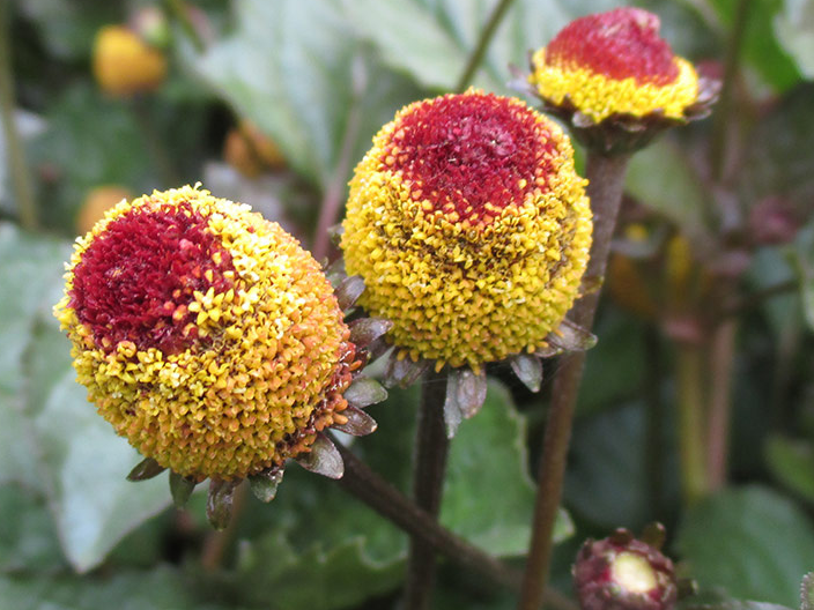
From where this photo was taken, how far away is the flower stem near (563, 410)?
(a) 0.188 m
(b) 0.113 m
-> (b)
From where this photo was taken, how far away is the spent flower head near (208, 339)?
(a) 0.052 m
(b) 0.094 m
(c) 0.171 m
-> (b)
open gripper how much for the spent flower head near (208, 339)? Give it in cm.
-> 1.6 cm
